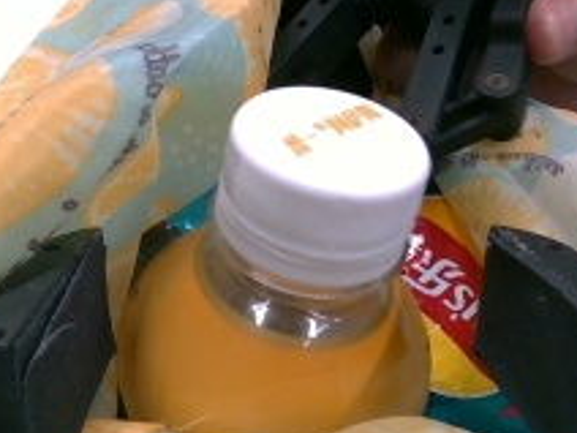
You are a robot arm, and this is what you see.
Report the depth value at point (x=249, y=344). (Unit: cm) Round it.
10 centimetres

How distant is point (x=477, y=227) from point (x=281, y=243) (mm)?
95 millimetres

